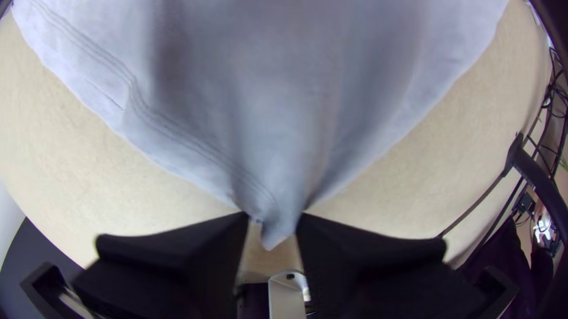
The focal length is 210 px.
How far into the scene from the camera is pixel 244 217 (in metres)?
0.102

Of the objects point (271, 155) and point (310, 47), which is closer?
point (310, 47)

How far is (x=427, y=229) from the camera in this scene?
157 mm

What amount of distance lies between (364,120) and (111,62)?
11.6 centimetres

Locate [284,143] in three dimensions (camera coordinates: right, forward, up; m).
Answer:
(0.006, 0.088, 0.008)

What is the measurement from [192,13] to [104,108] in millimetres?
59

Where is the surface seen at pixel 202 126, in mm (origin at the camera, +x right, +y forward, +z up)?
(-28, 81, 15)

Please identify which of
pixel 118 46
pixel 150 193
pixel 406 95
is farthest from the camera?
pixel 150 193

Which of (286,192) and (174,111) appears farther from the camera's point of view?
(286,192)

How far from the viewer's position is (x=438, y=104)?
0.267ft

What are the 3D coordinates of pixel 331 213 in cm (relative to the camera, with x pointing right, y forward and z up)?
(3.8, 12.1, -3.2)

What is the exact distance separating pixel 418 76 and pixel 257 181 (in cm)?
9.5

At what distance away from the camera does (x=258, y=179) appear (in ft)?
0.320

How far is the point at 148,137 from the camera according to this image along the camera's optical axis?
0.265 ft

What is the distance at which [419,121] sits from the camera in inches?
3.43

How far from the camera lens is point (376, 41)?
0.064m

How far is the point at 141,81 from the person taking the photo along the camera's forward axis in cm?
6.7

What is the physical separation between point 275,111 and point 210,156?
35 mm

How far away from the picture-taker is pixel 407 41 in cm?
6.3

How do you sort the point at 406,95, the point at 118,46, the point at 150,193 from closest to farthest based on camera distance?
the point at 118,46 → the point at 406,95 → the point at 150,193

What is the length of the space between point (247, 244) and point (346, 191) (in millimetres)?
77

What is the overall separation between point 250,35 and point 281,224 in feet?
0.315

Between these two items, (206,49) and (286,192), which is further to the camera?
(286,192)
